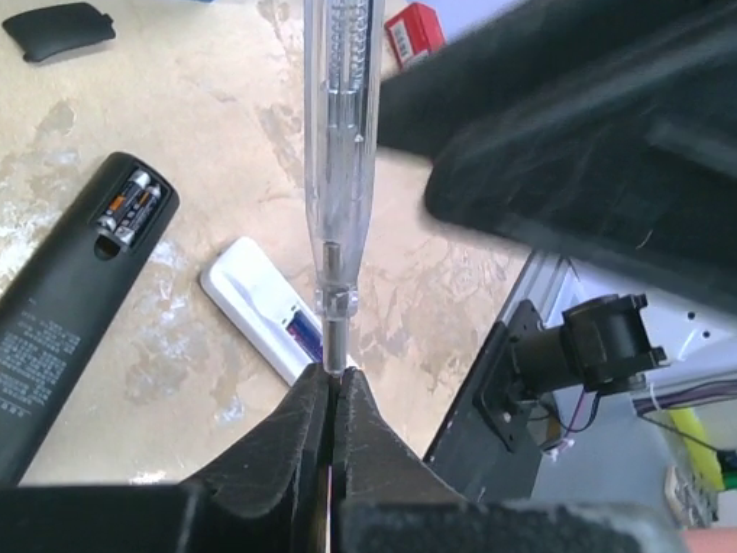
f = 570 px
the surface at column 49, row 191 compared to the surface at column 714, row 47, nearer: The surface at column 714, row 47.
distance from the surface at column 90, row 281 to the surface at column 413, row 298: 29.9 centimeters.
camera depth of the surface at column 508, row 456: 53.1 centimeters.
